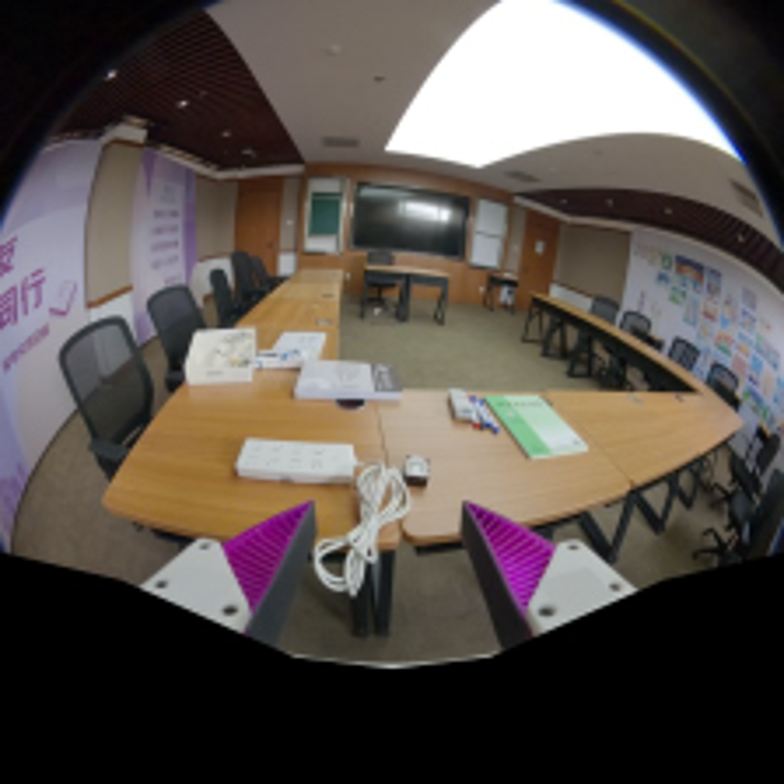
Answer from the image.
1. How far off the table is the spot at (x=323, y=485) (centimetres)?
0.0
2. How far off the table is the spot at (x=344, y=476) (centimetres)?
2.3
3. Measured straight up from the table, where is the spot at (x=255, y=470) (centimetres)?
2.4
